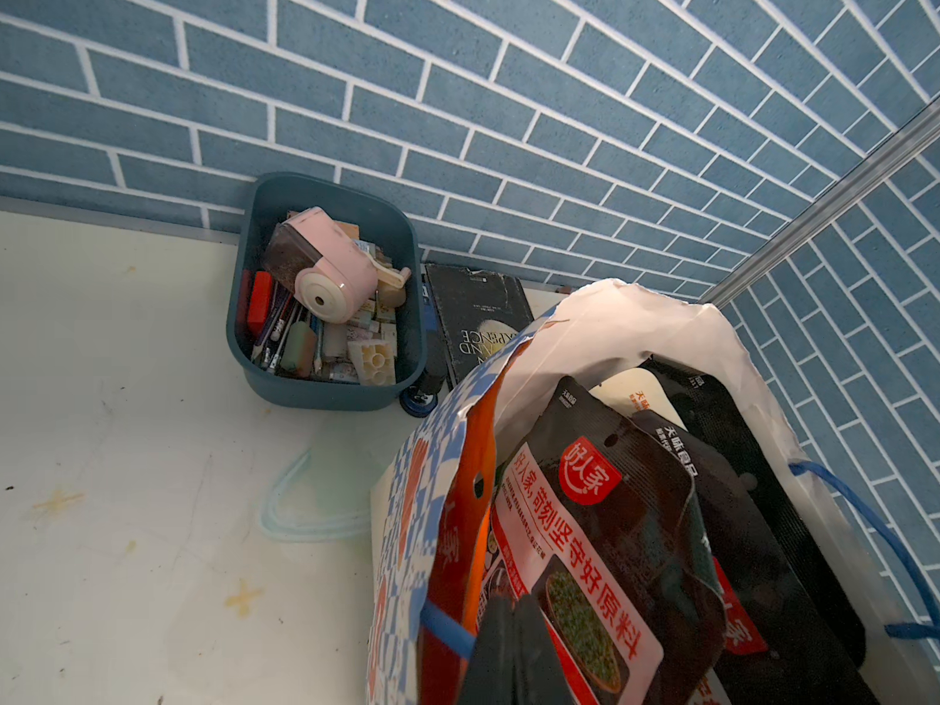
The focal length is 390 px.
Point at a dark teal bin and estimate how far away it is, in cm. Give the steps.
Location: (284, 192)
Edges: (316, 408), (348, 188)
Size in the image = sqrt((348 - 316)^2 + (408 - 188)^2) = 222 px
Physical size: about 23.9 cm
Distance from the camera = focal length * physical size / size in the image = 390 * 23.9 / 222 = 42.0 cm
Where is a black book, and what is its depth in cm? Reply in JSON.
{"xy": [480, 299], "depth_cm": 52.3}
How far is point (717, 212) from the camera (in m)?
0.635
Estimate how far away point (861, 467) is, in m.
0.655
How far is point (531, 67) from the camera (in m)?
0.391
